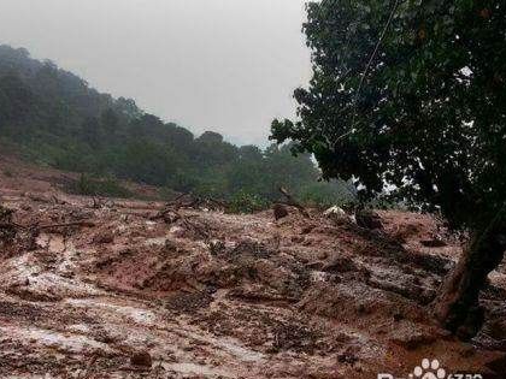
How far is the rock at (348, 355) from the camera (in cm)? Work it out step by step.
Edges: (336, 356), (358, 356)
Physical size ≈ 24.5 cm
Size in pixels = 358 - 336 = 22 px
Focal length ≈ 520 px
Distance from the camera = focal length · physical size / size in pixels = 520 · 24.5 / 22 = 579.1 cm
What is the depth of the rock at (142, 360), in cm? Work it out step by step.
Edges: (129, 359), (152, 359)
Physical size ≈ 21.8 cm
Size in pixels = 152 - 129 = 23 px
Distance from the camera = focal length · physical size / size in pixels = 520 · 21.8 / 23 = 492.9 cm
